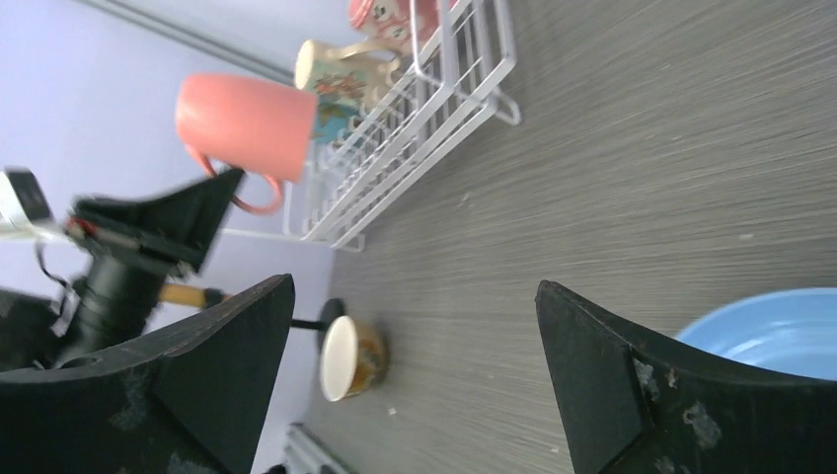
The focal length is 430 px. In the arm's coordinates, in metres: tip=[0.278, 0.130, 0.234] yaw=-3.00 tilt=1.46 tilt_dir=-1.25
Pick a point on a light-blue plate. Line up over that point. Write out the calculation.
Light-blue plate: pixel (771, 331)
Going straight down, the gripper lands at: (730, 356)
Gap right in the picture ~ 0.030 m
Gap up in the picture ~ 0.006 m
Picture right, in the arm's axes = (cos(yaw), sin(yaw)) = (cos(-3.00), sin(-3.00)) = (-0.990, -0.141)
Picture up, in the arm's axes = (-sin(yaw), cos(yaw)) = (0.141, -0.990)
Move = gap right * picture right + gap up * picture up = 0.030 * (-0.990, -0.141) + 0.006 * (0.141, -0.990) = (-0.029, -0.010) m
New position = tip + move = (0.278, 0.130) + (-0.029, -0.010) = (0.249, 0.120) m
Length of the move = sqrt((-0.029)**2 + (-0.010)**2) = 0.031 m
Lined up to begin with (within 0.02 m)? 0.031 >= 0.02, so no
